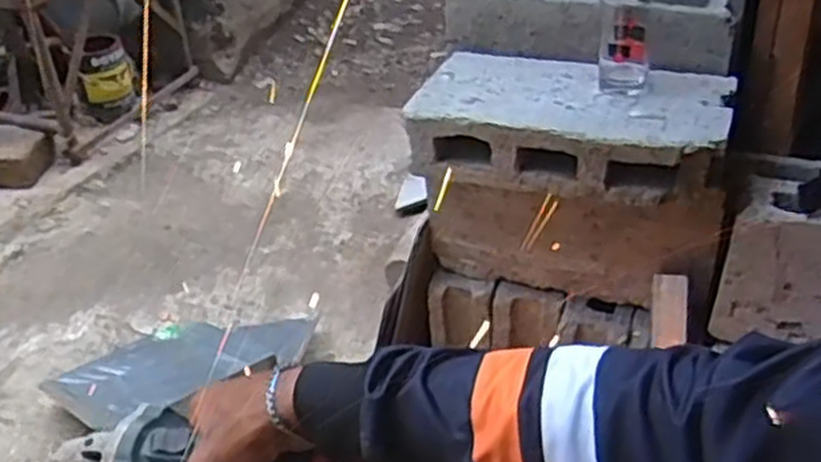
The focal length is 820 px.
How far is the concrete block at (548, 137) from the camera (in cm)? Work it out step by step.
Opposite edges: (403, 115), (728, 144)
Physical size ~ 43.0 cm
Size in the image = sqrt((728 - 403)**2 + (144 - 115)**2) = 326 px
Distance from the camera = focal length * physical size / size in the image = 820 * 43.0 / 326 = 108.2 cm
